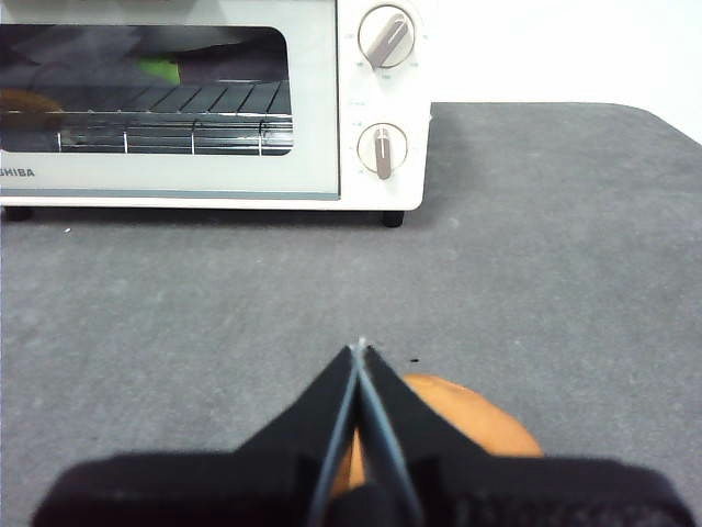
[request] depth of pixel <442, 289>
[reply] about 35.2 centimeters
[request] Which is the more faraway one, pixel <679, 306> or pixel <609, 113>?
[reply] pixel <609, 113>
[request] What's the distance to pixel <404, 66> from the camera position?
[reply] about 32.8 centimeters
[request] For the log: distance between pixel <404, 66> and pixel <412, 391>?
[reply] about 27.4 centimeters
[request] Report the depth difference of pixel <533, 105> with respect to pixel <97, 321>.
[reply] about 40.2 centimeters
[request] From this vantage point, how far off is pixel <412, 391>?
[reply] about 10.4 centimeters
